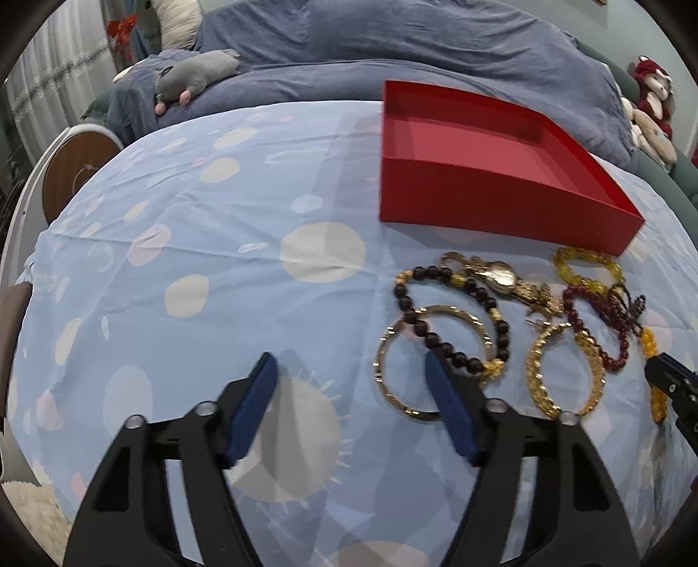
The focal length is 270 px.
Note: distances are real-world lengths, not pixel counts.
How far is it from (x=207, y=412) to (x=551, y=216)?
0.219m

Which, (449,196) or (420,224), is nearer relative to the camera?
(449,196)

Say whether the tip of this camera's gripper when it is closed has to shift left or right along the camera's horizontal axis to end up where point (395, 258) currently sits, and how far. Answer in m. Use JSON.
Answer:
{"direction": "right", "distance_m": 0.028}

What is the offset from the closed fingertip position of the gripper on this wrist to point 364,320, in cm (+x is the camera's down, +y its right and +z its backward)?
(-1.6, 0.8, -0.4)

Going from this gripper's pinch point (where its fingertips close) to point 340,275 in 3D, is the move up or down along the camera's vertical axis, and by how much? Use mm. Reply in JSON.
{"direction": "up", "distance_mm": 39}

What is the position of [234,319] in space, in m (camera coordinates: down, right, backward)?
(0.019, -0.063, -0.137)

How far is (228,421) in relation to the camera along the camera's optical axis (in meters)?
0.069

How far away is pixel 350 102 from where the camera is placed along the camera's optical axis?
35.1cm

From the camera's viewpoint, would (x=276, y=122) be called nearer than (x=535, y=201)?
No

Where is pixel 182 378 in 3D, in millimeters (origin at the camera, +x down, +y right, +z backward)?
(50, -88, -116)

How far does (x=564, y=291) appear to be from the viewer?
134mm

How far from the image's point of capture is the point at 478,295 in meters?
0.137

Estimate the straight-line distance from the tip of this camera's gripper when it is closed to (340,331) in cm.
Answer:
1.2

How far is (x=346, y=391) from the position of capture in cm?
11.4

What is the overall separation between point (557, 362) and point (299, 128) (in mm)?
344

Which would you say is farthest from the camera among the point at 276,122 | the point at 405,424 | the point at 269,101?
the point at 269,101

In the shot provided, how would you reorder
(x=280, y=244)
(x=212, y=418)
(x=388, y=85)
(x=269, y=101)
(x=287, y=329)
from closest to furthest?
(x=212, y=418) < (x=287, y=329) < (x=280, y=244) < (x=388, y=85) < (x=269, y=101)

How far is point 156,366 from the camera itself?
0.119 metres

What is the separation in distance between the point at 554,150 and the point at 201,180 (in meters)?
0.434

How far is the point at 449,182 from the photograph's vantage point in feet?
0.468

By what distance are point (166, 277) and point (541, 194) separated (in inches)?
10.12

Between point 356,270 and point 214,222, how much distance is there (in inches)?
4.74

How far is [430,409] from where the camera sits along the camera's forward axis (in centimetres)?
10.7

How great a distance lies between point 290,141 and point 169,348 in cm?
24.1

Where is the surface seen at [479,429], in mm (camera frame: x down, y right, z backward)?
(44, 39, -65)

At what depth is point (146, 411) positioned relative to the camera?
0.103m

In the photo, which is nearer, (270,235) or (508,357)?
(508,357)
